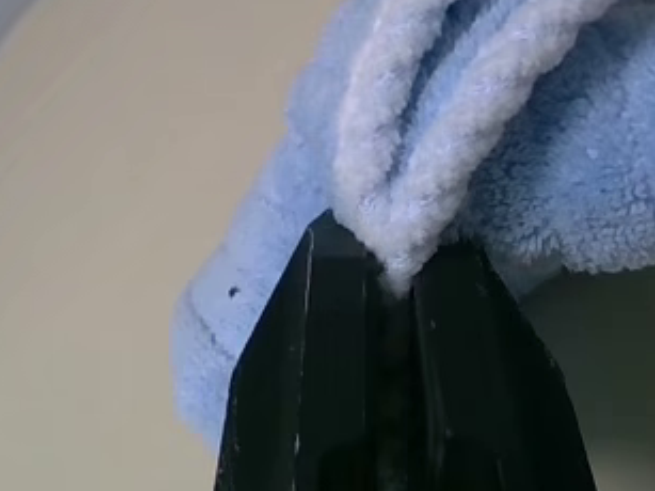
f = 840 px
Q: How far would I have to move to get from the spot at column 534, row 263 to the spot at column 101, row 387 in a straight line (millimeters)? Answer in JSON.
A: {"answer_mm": 252}
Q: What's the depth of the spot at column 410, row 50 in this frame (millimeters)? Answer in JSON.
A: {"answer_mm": 109}
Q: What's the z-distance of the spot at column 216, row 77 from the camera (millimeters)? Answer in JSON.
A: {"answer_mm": 403}
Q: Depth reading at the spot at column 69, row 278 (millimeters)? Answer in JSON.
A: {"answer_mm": 405}
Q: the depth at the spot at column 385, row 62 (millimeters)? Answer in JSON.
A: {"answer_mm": 109}
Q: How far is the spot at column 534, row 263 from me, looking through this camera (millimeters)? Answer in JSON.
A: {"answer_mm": 119}
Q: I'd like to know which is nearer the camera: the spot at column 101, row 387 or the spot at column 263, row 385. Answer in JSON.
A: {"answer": "spot at column 263, row 385"}
